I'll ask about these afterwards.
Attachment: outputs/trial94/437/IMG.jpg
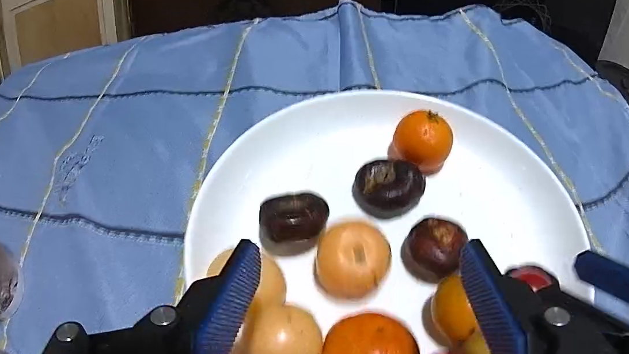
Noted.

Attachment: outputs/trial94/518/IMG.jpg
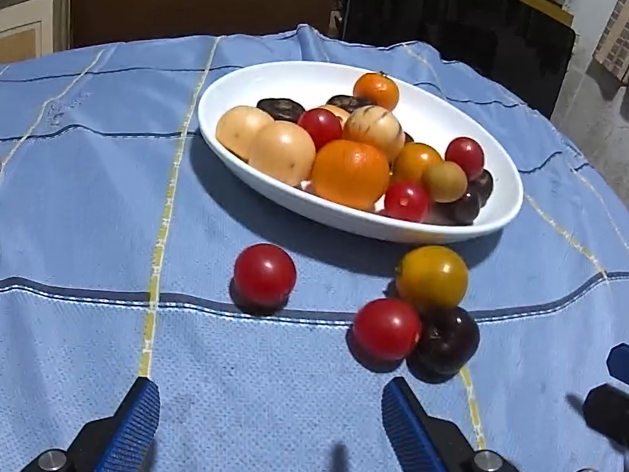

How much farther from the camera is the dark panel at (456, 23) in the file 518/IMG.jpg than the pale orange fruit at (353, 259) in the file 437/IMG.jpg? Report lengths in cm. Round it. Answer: 76 centimetres
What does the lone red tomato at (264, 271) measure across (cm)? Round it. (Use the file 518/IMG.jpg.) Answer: Around 3 centimetres
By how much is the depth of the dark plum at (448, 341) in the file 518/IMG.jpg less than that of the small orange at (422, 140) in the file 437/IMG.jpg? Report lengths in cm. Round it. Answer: 9 centimetres
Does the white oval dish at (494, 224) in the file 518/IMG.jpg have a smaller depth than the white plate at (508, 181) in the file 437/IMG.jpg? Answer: Yes
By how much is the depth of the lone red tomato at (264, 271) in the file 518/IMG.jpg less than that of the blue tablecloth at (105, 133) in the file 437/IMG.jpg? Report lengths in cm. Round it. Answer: 10 centimetres
